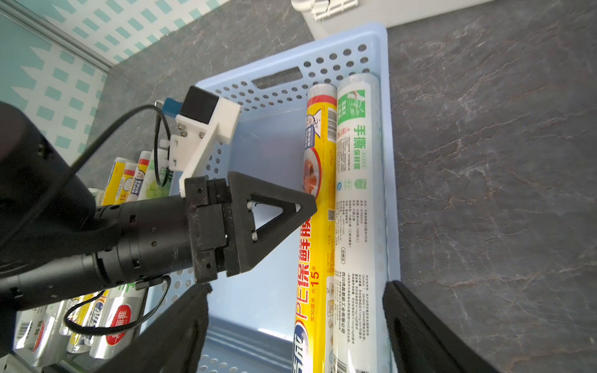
Question: how much further forward from the gripper tips to the white green-labelled roll at pixel (358, 226)
A: 2.3 inches
B: 1.5 inches
C: 3.6 inches
Answer: C

Question: The distance from the gripper fingertips to the yellow roll at pixel (317, 258) is what?
A: 4.6 inches
B: 9.3 inches
Answer: A

Question: Is the white green-labelled roll at pixel (358, 226) on the gripper's line, within 1 inch?
A: Yes
B: No
Answer: B

